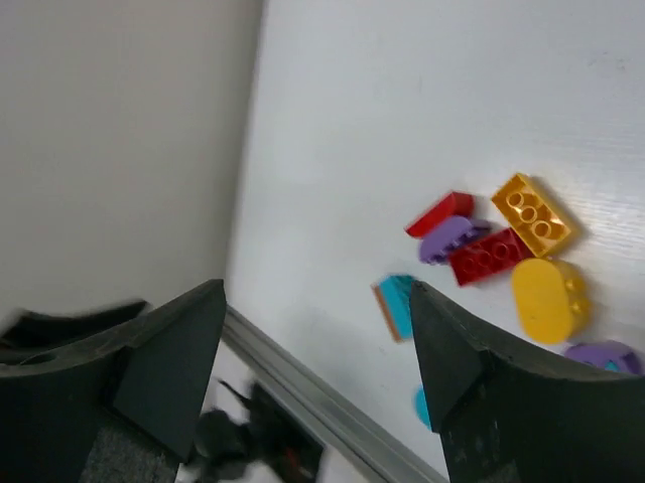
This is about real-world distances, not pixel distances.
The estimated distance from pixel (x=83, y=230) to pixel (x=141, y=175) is 5.1 inches.
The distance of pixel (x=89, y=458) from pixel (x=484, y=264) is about 12.4 inches.
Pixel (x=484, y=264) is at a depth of 13.1 inches.
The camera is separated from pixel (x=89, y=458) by 2.8 inches.
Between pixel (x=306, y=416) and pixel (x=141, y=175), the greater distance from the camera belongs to pixel (x=141, y=175).
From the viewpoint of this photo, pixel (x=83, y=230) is 25.2 inches away.
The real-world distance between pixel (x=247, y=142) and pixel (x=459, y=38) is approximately 17.0 inches.
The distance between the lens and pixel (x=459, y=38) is 14.9 inches.
